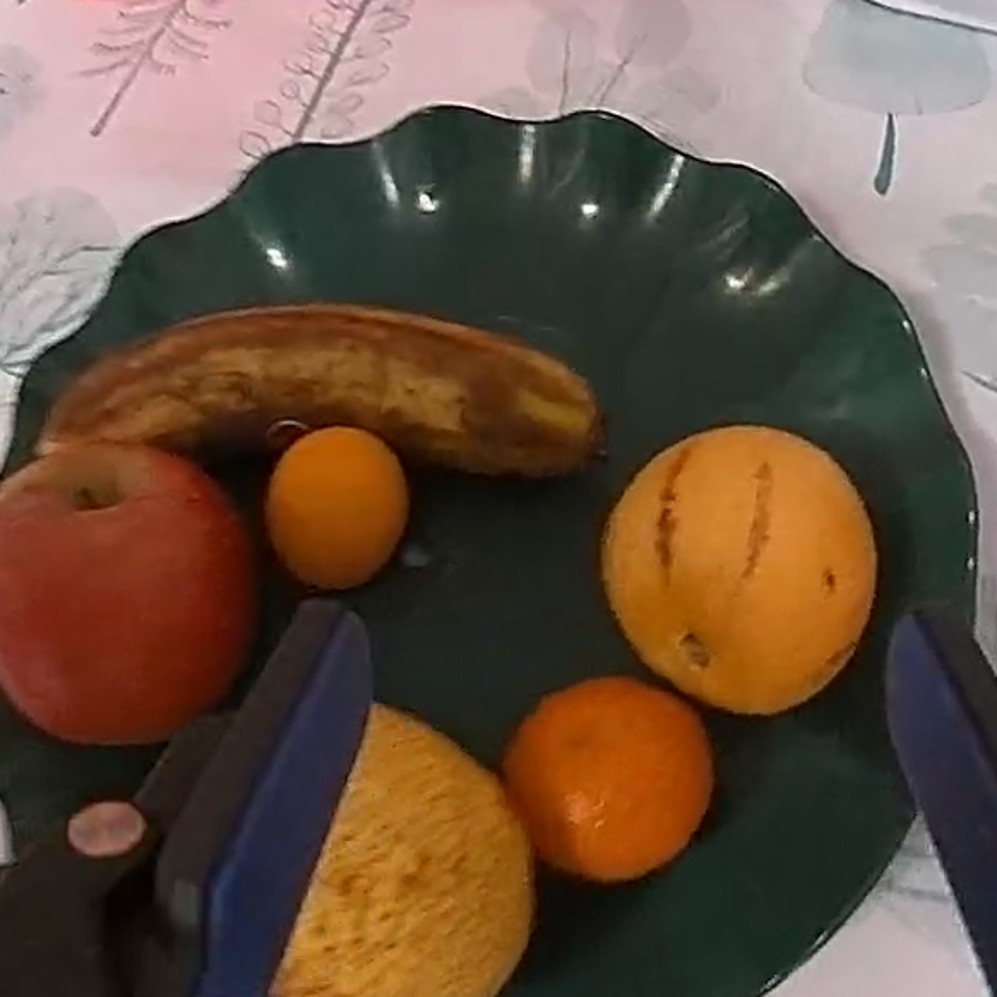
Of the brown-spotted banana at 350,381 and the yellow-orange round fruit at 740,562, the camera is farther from the brown-spotted banana.
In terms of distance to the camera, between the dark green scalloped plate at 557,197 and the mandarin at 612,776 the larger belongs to the dark green scalloped plate.
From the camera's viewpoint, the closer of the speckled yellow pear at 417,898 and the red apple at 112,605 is the speckled yellow pear.
